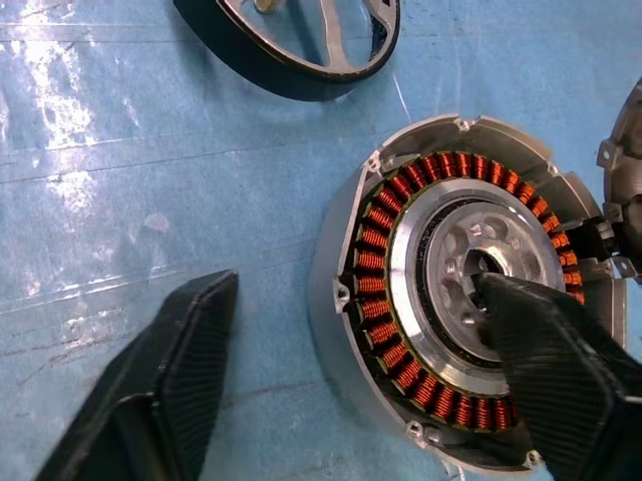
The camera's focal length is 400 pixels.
1. Pick the farther one: the motor housing at 451,291 or point 126,382. Reply in plain English.
Comparing how far the motor housing at 451,291 and point 126,382 are from the camera, the farther is the motor housing at 451,291.
2. What distance is point 630,274 from the camera at in centimeters? Reply in plain English.
The z-distance from the camera to point 630,274 is 12 centimeters.
3. what depth is point 208,275 at
I need it in centimeters. Reply in plain English.
Measured from the camera, point 208,275 is 10 centimeters away.
4. Point 242,199 is how far from the camera in centimeters? Reply in plain English.
Point 242,199 sits 11 centimeters from the camera.
5. dist point 208,275 to the motor housing at 451,291 in centimeters? Reply in plain English.
The 3D distance between point 208,275 and the motor housing at 451,291 comes to 6 centimeters.
6. What's the distance to point 274,176 from the camera position in centimeters? Reply in plain English.
Point 274,176 has a depth from the camera of 12 centimeters.
7. Between point 274,176 and point 34,38, what's the distance in centimeters? Reply in plain English.
The distance separating point 274,176 and point 34,38 is roughly 7 centimeters.
